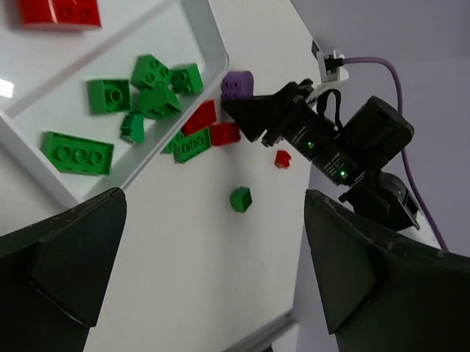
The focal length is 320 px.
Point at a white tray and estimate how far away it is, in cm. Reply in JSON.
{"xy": [29, 75], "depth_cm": 25.4}
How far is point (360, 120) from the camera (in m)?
0.397
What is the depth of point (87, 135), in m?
0.302
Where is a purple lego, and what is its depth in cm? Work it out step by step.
Position in the image: (237, 83)
Opposite edges: (237, 71), (237, 98)
Size in the image = 98 - 71 = 27 px
True size: about 4.1 cm
Distance = focal length * true size / size in the image = 320 * 4.1 / 27 = 48.6 cm
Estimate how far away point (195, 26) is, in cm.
40.9
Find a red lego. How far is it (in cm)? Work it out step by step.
Position in the image: (54, 3)
Opposite edges: (18, 2), (96, 2)
Size in the image = 96 - 18 = 78 px
True size: about 5.5 cm
Distance = focal length * true size / size in the image = 320 * 5.5 / 78 = 22.6 cm
